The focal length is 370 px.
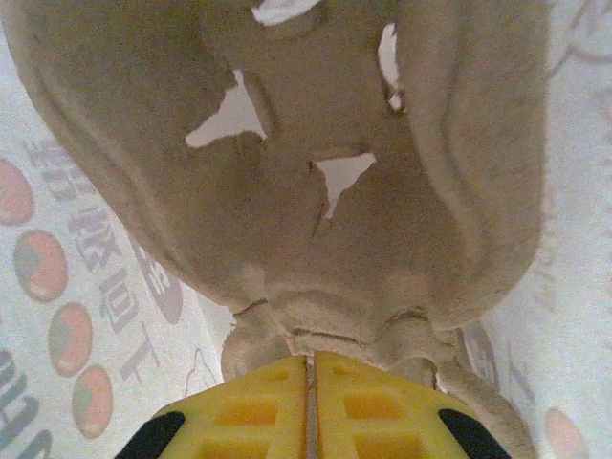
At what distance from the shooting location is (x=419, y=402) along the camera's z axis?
66 mm

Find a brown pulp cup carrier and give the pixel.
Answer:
(306, 191)

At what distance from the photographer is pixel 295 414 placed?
2.49 inches

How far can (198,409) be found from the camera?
6.5 centimetres

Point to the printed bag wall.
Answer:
(87, 288)

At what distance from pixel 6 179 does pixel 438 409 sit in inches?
7.64

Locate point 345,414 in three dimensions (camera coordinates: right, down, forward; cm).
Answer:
(0.7, 3.1, 6.3)

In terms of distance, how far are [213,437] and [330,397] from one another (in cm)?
2.2

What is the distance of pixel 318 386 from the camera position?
0.072 m

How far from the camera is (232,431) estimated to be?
59mm

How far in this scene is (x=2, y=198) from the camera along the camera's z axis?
6.50 inches

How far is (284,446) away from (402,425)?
0.75 inches

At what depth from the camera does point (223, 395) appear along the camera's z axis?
0.070 metres

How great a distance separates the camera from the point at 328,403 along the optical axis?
2.60 inches

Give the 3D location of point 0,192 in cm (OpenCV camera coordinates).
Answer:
(-13.7, -1.7, 16.4)
